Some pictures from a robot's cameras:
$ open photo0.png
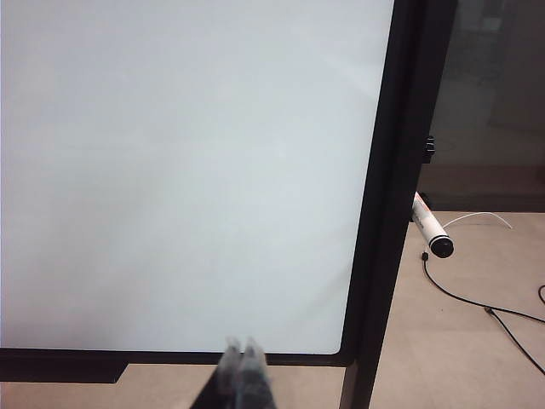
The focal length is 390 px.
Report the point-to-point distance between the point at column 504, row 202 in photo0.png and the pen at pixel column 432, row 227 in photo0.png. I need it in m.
Best guess: 2.268 meters.
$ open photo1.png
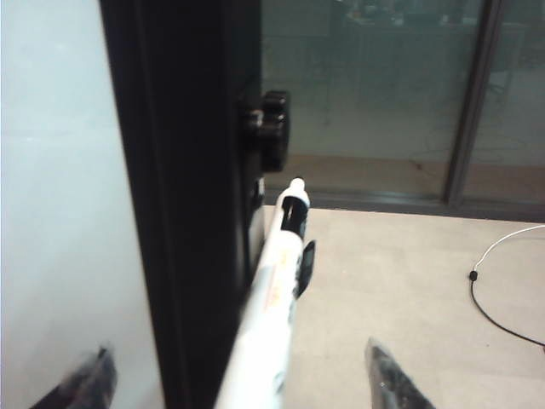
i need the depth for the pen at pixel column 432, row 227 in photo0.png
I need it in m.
Its depth is about 0.286 meters.
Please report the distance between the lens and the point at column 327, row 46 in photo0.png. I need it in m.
I'd estimate 0.268 meters.
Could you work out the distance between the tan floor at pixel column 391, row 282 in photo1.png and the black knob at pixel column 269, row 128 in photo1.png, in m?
Close to 1.454 meters.
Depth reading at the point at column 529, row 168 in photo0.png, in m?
It's 2.157 meters away.
